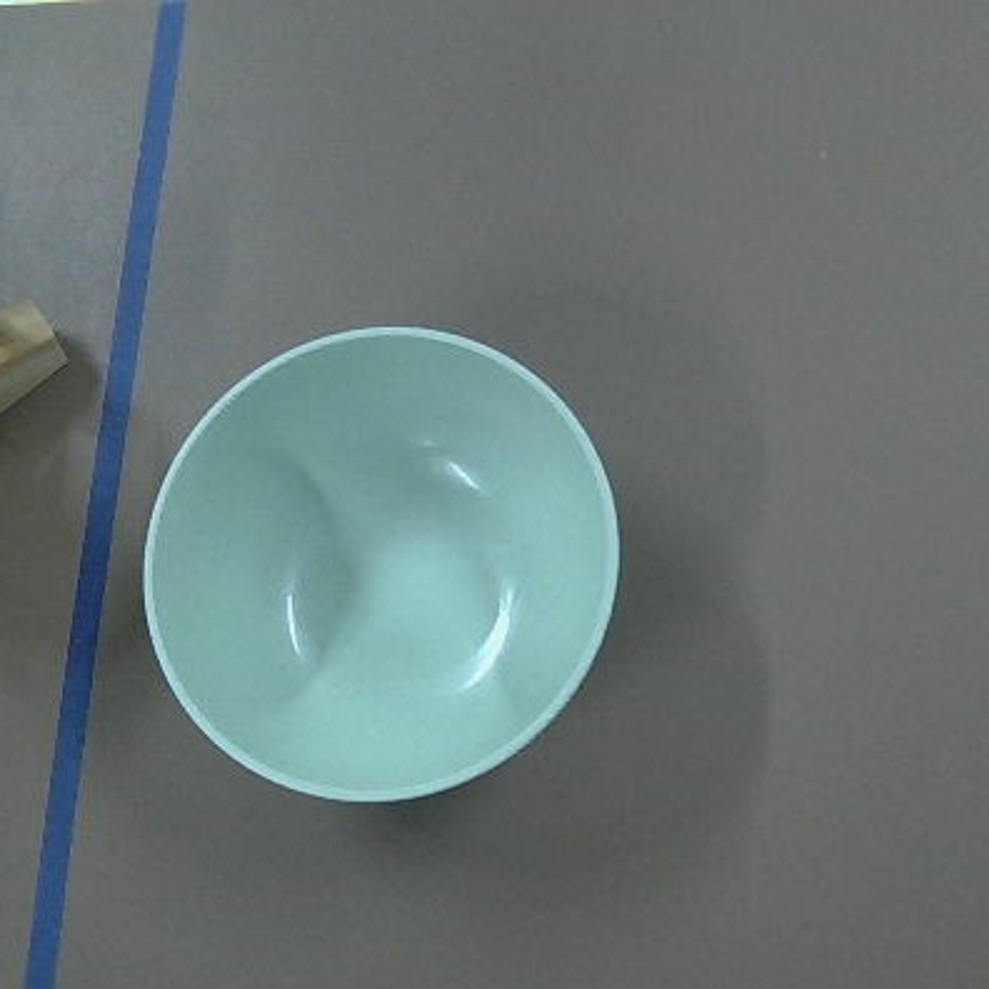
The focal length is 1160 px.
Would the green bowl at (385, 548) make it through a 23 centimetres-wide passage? Yes.
